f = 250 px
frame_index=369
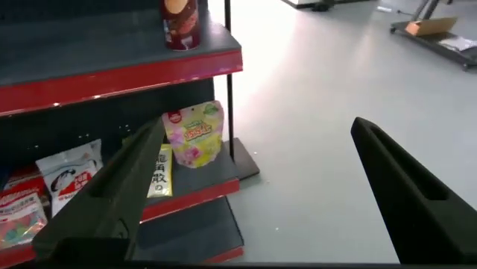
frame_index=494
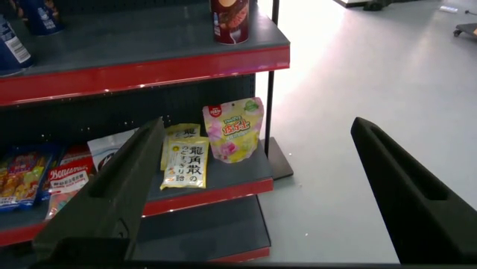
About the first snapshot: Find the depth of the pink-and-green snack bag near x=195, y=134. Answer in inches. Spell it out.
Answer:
twenty-eight inches
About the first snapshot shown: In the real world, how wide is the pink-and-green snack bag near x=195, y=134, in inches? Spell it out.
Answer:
six inches
